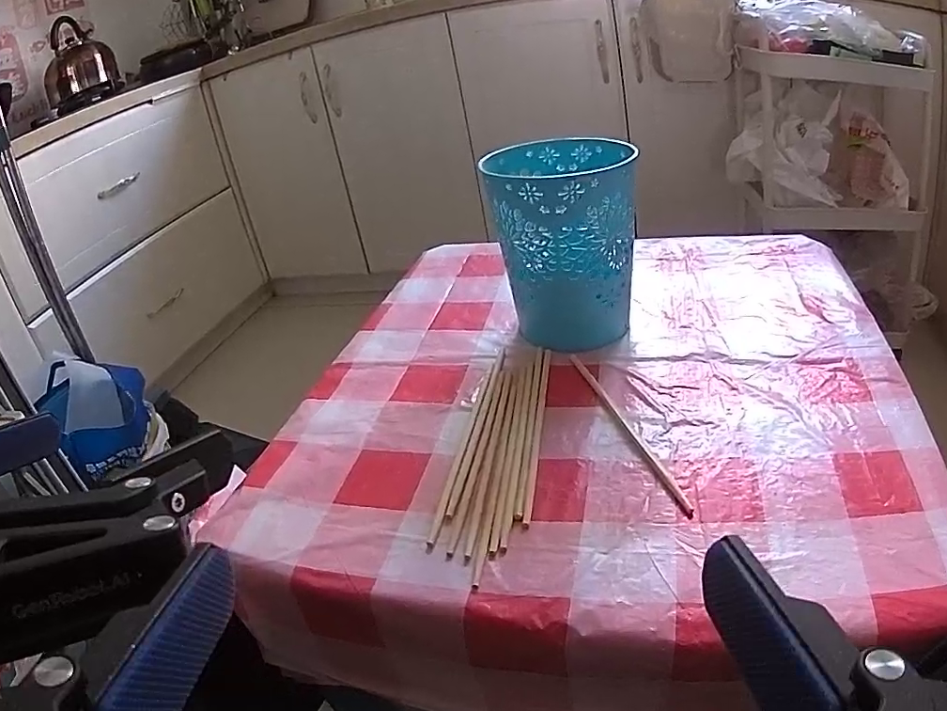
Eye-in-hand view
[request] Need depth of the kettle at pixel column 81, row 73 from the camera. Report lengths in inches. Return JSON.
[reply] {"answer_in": 47.0}
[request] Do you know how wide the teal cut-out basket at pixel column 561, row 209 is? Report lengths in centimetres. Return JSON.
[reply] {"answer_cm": 10.8}
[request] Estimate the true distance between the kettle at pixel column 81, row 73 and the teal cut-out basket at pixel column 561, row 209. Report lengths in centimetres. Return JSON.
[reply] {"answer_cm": 161.0}
